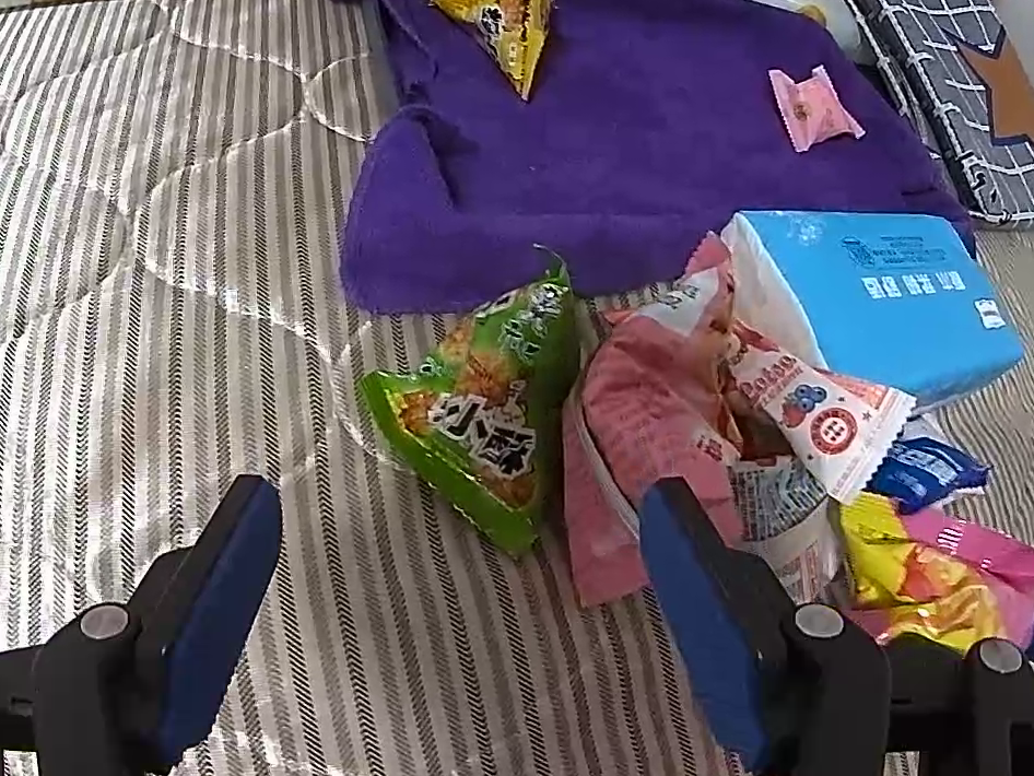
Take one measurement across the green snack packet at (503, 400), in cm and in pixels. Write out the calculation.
Real span ≈ 5.9 cm
Opposite edges: (457, 324), (558, 489)
Span in the image = √((558 - 457)² + (489 - 324)²) = 193 px
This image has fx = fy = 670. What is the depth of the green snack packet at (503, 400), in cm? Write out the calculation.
Depth = focal length × real span / span in the image = 670 × 5.9 / 193 = 20.5 cm
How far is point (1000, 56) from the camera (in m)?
0.463
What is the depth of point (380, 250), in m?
0.228
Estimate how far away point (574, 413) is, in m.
0.185
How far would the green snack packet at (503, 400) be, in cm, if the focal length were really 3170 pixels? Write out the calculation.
Depth = focal length × real span / span in the image = 3170 × 5.9 / 193 = 96.9 cm
